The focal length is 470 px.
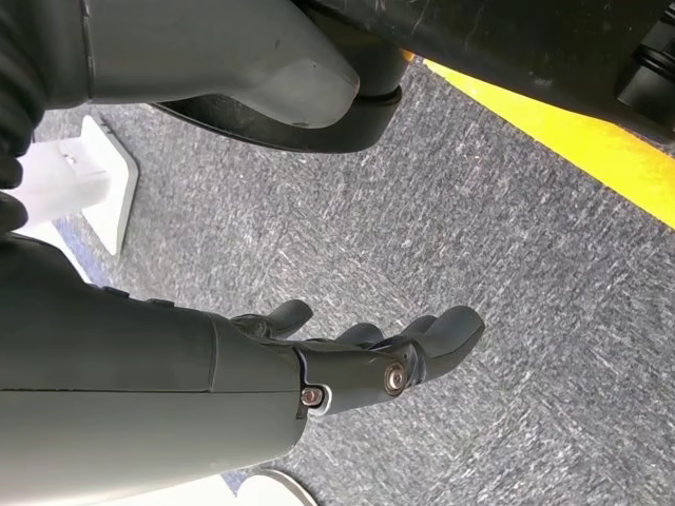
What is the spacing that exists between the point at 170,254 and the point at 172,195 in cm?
12.0

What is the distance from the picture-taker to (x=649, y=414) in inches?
19.71

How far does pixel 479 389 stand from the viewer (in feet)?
2.00

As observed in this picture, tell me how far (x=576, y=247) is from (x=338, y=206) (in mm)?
324

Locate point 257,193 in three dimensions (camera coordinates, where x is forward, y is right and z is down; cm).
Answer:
(77.9, -13.0, -9.8)

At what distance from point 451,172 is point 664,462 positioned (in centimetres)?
40.1

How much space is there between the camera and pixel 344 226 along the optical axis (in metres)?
0.69

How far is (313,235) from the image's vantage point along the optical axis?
72.7 cm

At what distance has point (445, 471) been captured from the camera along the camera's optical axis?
0.66 m

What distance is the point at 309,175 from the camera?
0.71 meters

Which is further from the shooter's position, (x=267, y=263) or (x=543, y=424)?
(x=267, y=263)

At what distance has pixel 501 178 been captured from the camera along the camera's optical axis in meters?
0.55

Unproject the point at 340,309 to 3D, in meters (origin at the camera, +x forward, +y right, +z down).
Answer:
(0.722, 0.004, 0.086)

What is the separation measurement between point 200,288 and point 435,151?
0.54 meters

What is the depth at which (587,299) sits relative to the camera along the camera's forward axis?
0.52m

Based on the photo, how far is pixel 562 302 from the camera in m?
0.53

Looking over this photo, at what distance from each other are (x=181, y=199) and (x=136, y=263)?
0.22m

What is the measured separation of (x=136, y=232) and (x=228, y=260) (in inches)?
10.95

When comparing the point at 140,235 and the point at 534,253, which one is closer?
the point at 534,253

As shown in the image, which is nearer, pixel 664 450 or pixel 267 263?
pixel 664 450

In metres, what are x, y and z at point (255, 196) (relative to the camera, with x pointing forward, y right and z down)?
(0.782, -0.134, -0.093)
